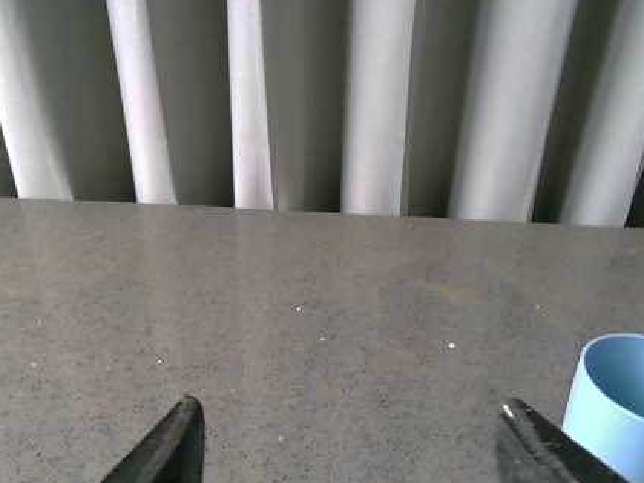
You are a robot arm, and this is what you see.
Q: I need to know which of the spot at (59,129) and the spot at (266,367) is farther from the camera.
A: The spot at (59,129).
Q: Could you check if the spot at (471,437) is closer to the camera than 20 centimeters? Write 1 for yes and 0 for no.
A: 0
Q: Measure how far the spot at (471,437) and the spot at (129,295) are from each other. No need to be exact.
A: Around 33 centimeters.
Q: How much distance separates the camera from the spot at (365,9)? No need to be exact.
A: Around 63 centimeters.
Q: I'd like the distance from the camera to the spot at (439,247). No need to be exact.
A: Around 68 centimeters.
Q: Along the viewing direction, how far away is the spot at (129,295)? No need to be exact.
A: Around 57 centimeters.
